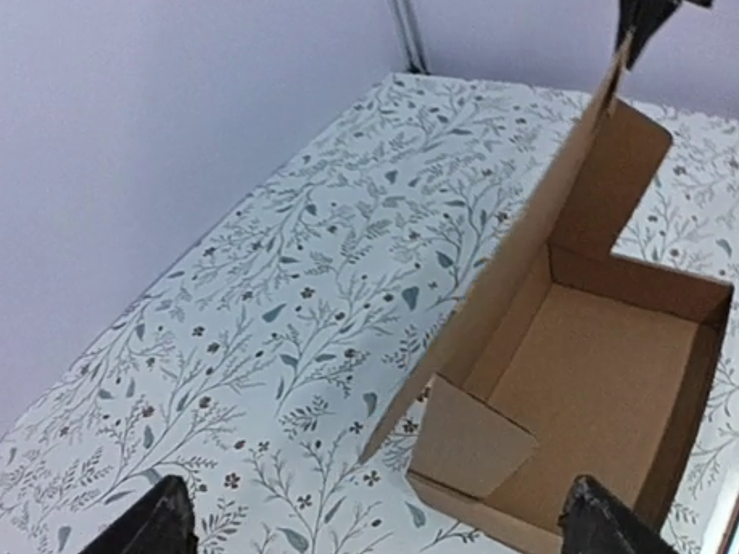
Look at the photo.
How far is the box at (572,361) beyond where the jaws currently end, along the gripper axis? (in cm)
31.1 cm
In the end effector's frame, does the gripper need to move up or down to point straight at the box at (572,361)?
down
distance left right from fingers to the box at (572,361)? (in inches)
right 6.9 in
